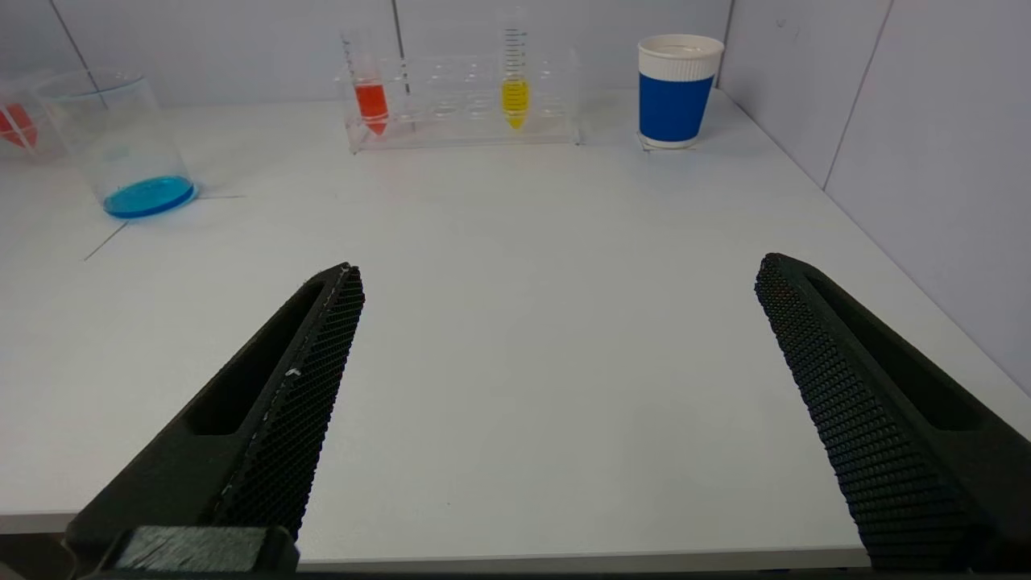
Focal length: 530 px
Not the length, the width: how wide is the blue-and-white paper cup?
1. 90 millimeters 2. 187 millimeters 3. 62 millimeters 4. 129 millimeters

3

wondering how long the blue-and-white paper cup is
1. 107 millimeters 2. 59 millimeters

1

In this picture, how far from the camera is the blue-and-white paper cup?
1. 1954 millimeters 2. 454 millimeters 3. 942 millimeters

2

